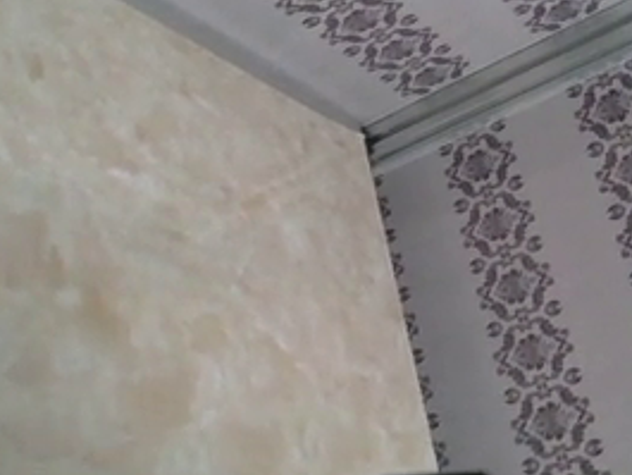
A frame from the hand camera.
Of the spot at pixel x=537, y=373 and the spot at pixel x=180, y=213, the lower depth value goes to the spot at pixel x=180, y=213.
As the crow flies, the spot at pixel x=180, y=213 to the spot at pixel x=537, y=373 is 36.3cm.
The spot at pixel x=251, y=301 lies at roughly 60.1cm from the camera.
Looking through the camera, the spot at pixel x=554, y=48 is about 81.3cm away.
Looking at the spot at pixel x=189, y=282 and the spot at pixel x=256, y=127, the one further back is the spot at pixel x=256, y=127.
